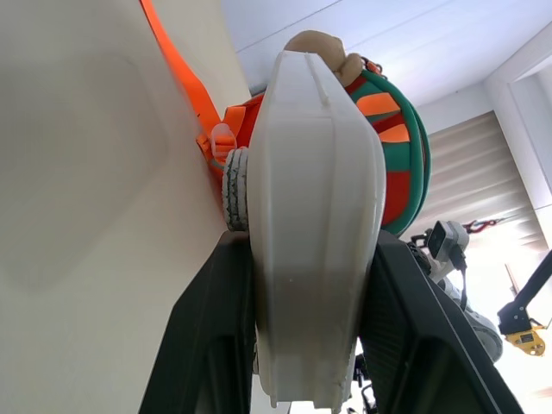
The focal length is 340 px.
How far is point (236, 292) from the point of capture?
0.06m

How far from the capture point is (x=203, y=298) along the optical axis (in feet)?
0.20

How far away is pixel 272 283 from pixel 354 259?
0.02 m

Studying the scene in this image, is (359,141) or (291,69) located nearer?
(359,141)

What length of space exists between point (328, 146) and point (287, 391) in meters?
0.07

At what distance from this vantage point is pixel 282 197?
0.202 feet

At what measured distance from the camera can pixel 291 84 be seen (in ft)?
0.29

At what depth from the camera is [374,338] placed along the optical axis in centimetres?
6.7

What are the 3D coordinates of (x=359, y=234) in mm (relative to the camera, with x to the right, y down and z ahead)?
(15, 5, 63)

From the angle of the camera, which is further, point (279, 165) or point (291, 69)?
point (291, 69)

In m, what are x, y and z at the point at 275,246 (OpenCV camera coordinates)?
(0.000, 0.007, 0.064)

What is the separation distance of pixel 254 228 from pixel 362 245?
21 mm

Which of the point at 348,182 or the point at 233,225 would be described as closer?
the point at 348,182

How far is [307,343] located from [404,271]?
2.8 cm

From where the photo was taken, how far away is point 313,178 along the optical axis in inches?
2.40

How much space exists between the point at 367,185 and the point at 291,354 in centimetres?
4.4

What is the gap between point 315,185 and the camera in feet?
0.20

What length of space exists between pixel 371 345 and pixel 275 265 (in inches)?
1.06

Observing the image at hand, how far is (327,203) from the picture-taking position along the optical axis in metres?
0.06

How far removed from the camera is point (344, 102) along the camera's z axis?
7.6 centimetres

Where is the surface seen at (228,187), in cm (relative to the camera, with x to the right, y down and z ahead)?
(-1.2, -0.5, 8.6)
